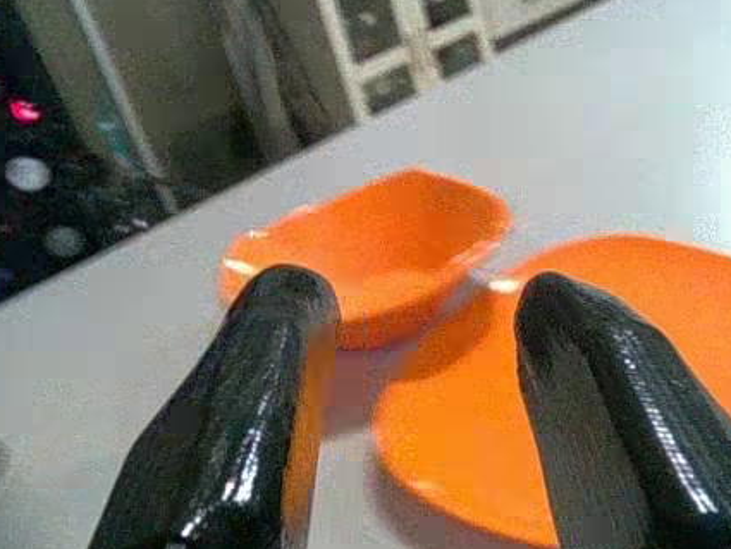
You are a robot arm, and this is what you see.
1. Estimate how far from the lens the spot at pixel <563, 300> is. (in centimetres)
~8.9 centimeters
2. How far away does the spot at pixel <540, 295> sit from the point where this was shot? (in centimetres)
~9.5 centimeters
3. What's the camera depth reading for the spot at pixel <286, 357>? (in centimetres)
~7.4 centimeters
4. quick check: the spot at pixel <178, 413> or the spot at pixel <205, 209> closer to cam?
the spot at pixel <178, 413>
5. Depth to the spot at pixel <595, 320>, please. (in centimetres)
~8.0 centimeters
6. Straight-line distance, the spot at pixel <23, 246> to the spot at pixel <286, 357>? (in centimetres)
~100.4 centimeters
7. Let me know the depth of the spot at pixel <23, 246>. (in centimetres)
~96.3 centimeters
